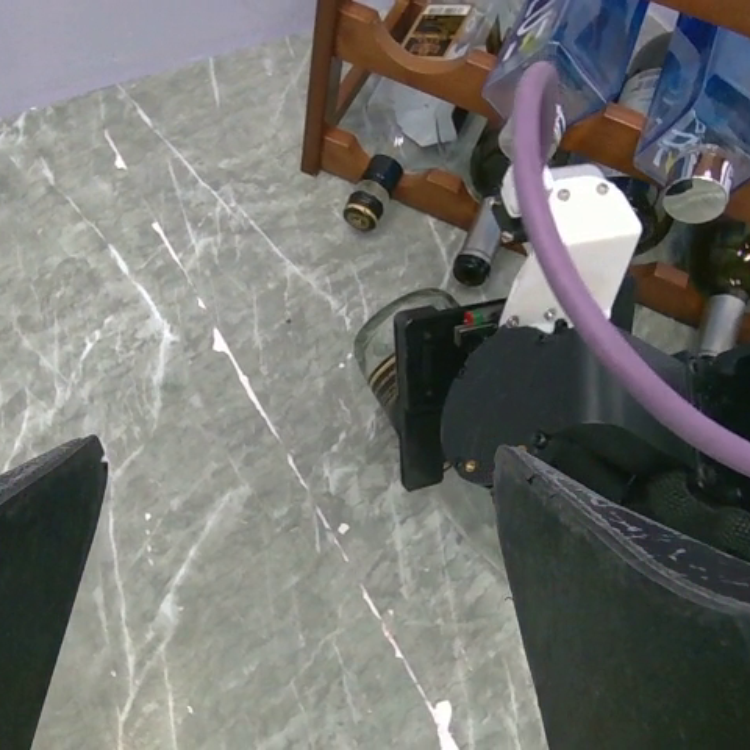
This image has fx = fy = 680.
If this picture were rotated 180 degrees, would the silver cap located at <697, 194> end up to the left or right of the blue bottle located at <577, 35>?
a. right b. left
b
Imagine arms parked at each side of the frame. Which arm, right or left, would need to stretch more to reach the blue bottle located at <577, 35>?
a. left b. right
a
